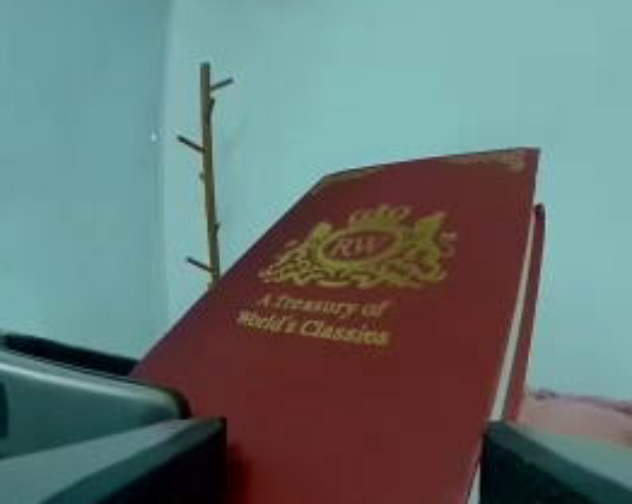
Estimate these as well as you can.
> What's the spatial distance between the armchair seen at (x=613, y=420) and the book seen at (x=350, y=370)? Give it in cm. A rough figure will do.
62 cm
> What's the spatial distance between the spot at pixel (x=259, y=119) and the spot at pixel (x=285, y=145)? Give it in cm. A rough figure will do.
20 cm
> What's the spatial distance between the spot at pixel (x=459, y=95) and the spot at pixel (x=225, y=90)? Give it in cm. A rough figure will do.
106 cm
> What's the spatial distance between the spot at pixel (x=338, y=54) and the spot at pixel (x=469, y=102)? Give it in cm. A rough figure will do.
48 cm
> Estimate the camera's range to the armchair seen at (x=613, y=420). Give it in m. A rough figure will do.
0.44 m
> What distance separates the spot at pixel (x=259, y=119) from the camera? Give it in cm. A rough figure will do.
135 cm
